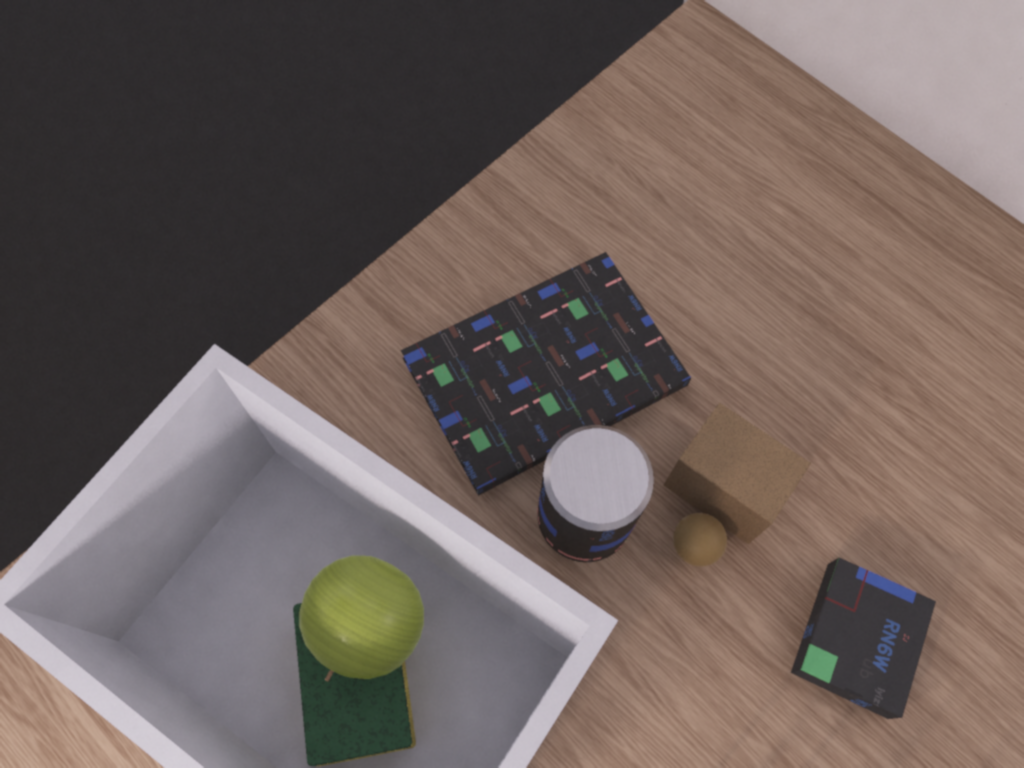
Operator: distance camera the book at <543, 370>
Roughly is fine.
Robot: 74cm
Operator: How much distance separates the camera from the ball at <700, 539>? Roughly is fine.
Robot: 66cm
Operator: From where this photo was taken, how far away is the spot at <392, 186>? Roughly is fine.
Robot: 158cm
